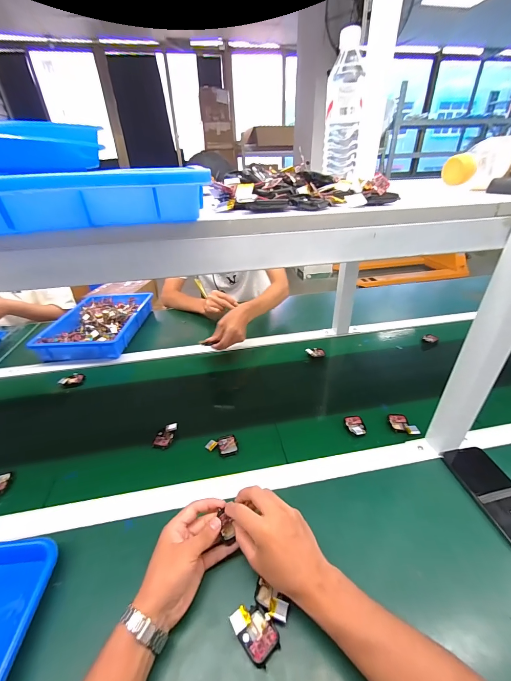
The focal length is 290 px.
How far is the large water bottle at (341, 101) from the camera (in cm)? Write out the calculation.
Edge pixels: (350, 25), (337, 176)
Actual size ~ 26.8 cm
Apparent size = sqrt((350 - 337)**2 + (176 - 25)**2) = 152 px
Depth = focal length * actual size / apparent size = 290 * 26.8 / 152 = 51.1 cm
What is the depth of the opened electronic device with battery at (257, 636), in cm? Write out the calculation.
Edge pixels: (241, 605), (270, 656)
Actual size ~ 6.9 cm
Apparent size = sqrt((270 - 241)**2 + (656 - 605)**2) = 59 px
Depth = focal length * actual size / apparent size = 290 * 6.9 / 59 = 33.9 cm
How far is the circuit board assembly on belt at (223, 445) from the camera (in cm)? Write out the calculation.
Edge pixels: (204, 448), (236, 440)
Actual size ~ 6.4 cm
Apparent size = sqrt((236 - 204)**2 + (448 - 440)**2) = 33 px
Depth = focal length * actual size / apparent size = 290 * 6.4 / 33 = 56.2 cm
